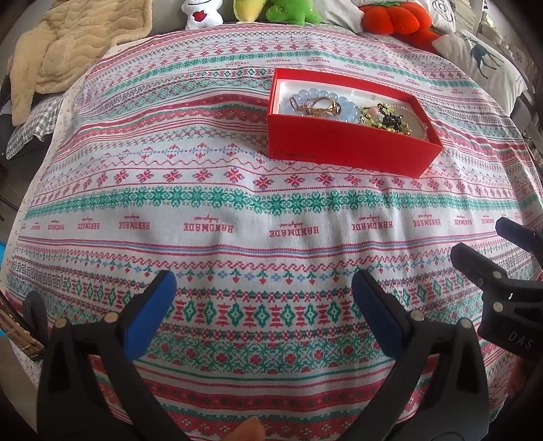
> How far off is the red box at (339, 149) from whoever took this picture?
178 mm.
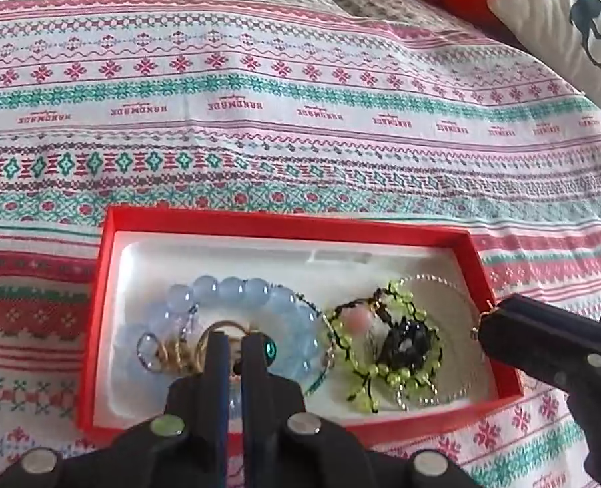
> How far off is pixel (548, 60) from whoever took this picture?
605 mm.
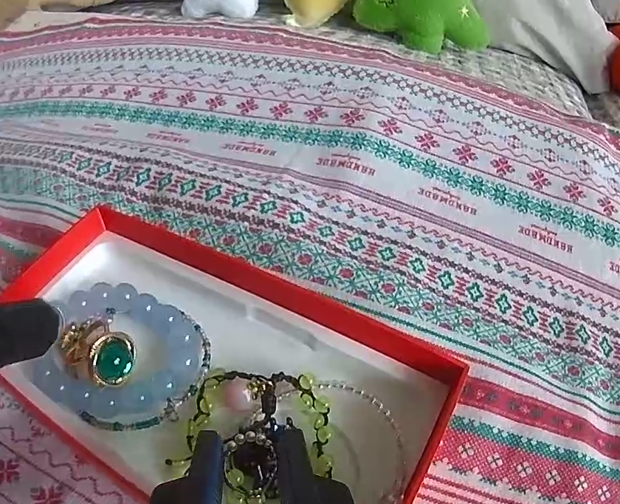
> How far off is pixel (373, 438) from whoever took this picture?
141 mm.
